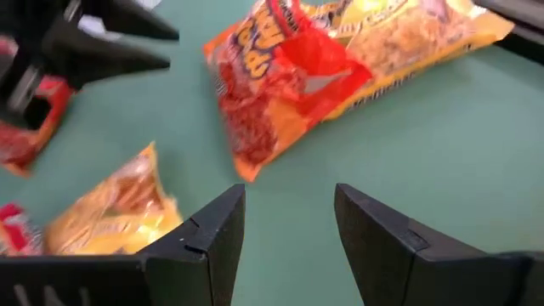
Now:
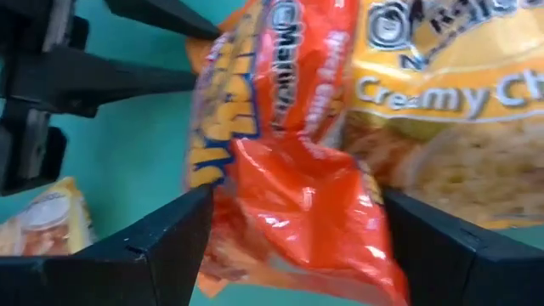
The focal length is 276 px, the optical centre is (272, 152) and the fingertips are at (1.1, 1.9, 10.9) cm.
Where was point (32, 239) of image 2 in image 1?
[125, 185]
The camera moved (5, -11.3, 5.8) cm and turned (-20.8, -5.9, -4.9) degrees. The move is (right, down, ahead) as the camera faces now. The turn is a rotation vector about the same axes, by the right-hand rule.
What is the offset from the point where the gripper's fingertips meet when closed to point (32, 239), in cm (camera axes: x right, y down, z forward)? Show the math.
Same point in image 1: (125, 185)
Lens distortion: small
With the camera's turn undone = (125, 185) rotated by (20.8, 5.9, 4.9) degrees = (158, 73)
Disparity in y = 73 − 239 = -166 px
Pixels from centre = 73 − 152 = -79 px
Depth = (focal length × move down − pixels from centre × move ahead) / disparity = (276 × (-11.3) − (-79) × 5.8) / (-166) = (-3118.8 − (-458.2)) / (-166) = -2660.6 / (-166) = 16.0 cm
Right of the camera ≈ -14.1 cm
Down from the camera ≈ 5.1 cm
From the fingertips = (right, down, depth) − fingertips = (-14.1, 5.1, 16.0) − (1.1, 1.9, 10.9) = (-15.2, 3.2, 5.1) cm
Is that point where the fingertips would close? no
